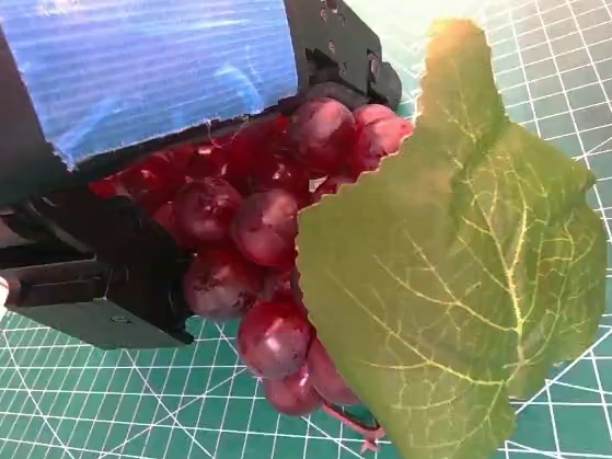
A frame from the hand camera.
1. If you measured from the camera, would point (232, 393) or point (162, 357) be closer?
point (232, 393)
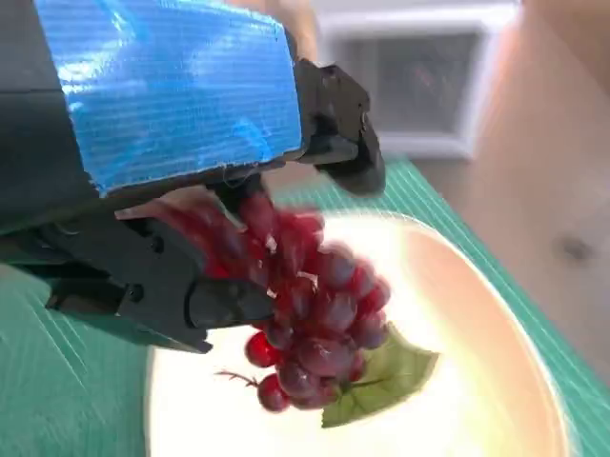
2. If you measured from the camera, would point (397, 242) or the cream plate at (486, 333) be closer?
the cream plate at (486, 333)
